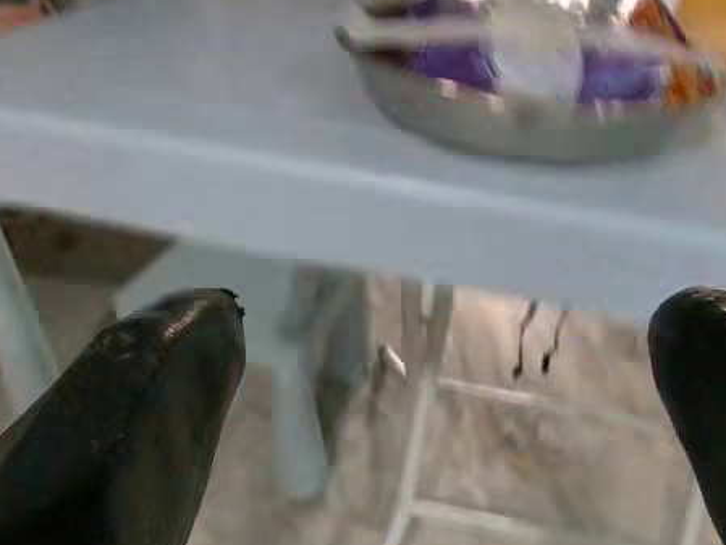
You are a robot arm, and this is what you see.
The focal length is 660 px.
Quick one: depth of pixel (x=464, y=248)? 10 inches
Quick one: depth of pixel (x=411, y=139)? 11 inches
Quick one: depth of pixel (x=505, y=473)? 40 inches
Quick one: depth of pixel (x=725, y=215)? 9 inches
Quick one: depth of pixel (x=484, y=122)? 10 inches
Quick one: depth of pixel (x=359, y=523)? 37 inches
